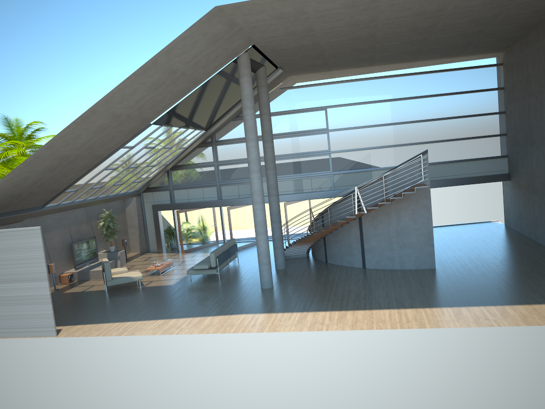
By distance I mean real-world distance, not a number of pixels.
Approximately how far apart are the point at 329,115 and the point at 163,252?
9819 millimetres

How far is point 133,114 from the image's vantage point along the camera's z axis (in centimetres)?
1276

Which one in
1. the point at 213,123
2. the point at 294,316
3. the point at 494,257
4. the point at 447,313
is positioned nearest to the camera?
the point at 447,313

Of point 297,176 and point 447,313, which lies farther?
point 297,176

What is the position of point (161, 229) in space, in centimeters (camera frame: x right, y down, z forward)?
(-515, 117, 2192)

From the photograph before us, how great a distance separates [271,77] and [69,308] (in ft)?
34.0

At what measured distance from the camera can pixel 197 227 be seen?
22.0 metres

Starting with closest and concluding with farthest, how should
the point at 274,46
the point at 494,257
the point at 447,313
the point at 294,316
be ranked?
the point at 447,313 < the point at 294,316 < the point at 274,46 < the point at 494,257

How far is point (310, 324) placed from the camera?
10742 millimetres

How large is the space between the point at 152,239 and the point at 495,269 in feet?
49.2

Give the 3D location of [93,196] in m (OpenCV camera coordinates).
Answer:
(-6.80, -0.29, 17.91)

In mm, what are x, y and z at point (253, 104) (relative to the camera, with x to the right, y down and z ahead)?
(-563, -2910, 13691)

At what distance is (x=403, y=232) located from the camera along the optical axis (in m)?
14.5

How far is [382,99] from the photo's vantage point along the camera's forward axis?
19.4 m

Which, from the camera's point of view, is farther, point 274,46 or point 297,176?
point 297,176

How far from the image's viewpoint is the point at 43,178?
42.8 feet

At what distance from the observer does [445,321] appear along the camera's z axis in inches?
398

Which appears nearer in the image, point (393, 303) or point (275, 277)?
point (393, 303)

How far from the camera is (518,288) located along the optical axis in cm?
1176

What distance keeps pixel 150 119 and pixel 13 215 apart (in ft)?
16.4

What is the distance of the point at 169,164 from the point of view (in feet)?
66.9

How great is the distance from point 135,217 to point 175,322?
11.8m

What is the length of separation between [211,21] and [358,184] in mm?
10965
